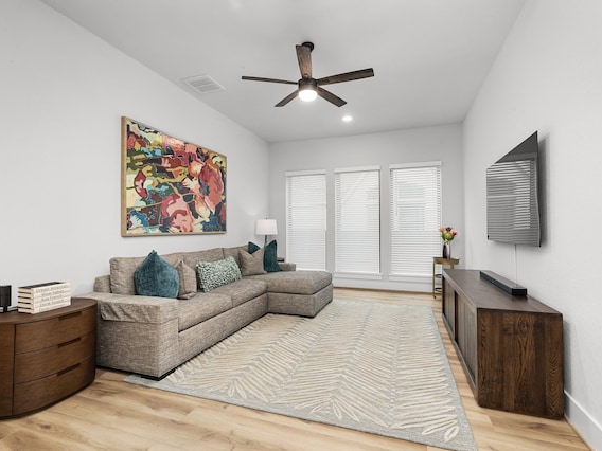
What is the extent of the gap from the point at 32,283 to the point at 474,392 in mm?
3295

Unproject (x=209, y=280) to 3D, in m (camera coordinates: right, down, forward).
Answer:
(-1.05, 0.63, 3.59)

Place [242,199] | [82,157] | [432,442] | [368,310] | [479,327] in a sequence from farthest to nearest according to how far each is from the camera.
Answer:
[242,199]
[368,310]
[82,157]
[479,327]
[432,442]

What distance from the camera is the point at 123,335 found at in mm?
2437

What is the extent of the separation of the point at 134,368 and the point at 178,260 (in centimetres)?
130

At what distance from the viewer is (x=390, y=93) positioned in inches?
161

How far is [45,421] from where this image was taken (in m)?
1.86

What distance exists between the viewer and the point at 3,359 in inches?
73.0

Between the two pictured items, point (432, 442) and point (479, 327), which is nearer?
point (432, 442)

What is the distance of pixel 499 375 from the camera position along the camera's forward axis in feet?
6.35

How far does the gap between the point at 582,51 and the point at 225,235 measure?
4344 mm

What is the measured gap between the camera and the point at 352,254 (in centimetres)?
592

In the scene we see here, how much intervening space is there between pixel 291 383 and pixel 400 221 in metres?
3.98

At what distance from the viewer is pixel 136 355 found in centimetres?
240

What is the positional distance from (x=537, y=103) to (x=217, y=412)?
10.1 ft

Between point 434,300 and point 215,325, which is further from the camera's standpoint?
point 434,300

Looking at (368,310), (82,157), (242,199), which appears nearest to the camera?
(82,157)

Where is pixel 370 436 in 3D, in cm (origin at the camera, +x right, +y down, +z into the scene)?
(38, 116, 171)

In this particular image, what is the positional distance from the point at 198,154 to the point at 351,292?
3417mm

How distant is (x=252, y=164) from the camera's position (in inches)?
227

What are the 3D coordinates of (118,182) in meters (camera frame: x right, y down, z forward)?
(-1.83, -0.43, 3.13)

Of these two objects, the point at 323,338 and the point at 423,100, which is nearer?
the point at 323,338

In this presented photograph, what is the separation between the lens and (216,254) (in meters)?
4.25
